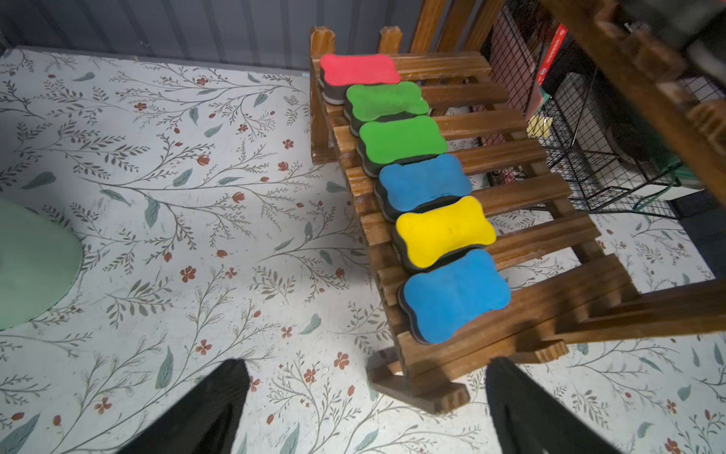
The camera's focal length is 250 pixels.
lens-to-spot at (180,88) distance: 39.1 cm.
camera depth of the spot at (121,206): 30.6 cm.
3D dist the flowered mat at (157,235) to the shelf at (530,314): 38.4 cm.
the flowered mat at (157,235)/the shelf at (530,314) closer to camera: The shelf.
